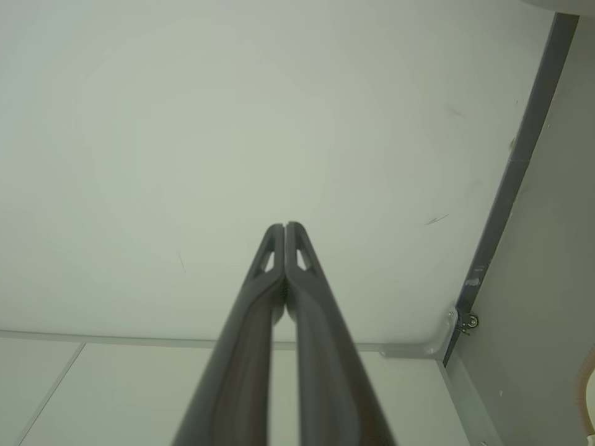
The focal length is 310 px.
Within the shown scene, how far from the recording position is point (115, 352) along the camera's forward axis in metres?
0.952

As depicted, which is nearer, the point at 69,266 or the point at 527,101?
the point at 527,101

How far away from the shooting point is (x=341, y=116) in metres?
0.700

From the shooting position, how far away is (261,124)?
0.700 metres

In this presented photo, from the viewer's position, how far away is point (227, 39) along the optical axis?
613 mm

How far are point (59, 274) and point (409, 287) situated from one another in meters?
1.080

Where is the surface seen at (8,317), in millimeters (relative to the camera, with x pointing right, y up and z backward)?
(-1015, -330, -944)

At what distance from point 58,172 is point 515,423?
131.4cm

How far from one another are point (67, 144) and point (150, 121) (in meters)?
0.215

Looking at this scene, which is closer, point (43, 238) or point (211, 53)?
point (211, 53)

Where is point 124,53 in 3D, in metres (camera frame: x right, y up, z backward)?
(-0.349, 0.342, -0.604)

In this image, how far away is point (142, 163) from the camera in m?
0.715

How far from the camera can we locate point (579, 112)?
0.635 metres

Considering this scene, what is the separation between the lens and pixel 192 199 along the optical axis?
77.1 centimetres

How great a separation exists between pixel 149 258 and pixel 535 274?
99.1 centimetres

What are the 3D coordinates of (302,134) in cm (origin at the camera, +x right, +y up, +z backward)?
(0.9, 20.1, -71.6)

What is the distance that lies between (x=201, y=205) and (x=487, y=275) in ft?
2.725

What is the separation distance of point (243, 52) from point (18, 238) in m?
0.807

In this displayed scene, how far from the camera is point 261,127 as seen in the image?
70.3 cm

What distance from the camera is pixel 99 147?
68.8 cm

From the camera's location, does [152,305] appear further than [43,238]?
Yes
